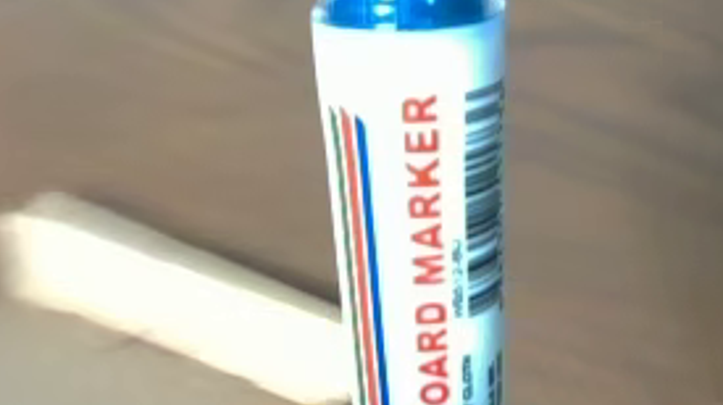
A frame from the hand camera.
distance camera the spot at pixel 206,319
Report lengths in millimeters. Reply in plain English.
Roughly 417 millimeters.
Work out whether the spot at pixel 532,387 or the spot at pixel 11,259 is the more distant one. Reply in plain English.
That would be the spot at pixel 11,259.
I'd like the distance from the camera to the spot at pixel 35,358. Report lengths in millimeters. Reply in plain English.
About 402 millimeters.
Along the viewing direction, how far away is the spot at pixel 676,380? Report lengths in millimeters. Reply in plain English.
Close to 373 millimeters.
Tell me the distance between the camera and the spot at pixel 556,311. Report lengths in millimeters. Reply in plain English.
I'd say 395 millimeters.
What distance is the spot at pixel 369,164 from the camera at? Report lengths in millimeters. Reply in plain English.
Estimated at 66 millimeters.
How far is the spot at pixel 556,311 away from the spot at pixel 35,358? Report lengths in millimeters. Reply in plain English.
The distance is about 239 millimeters.
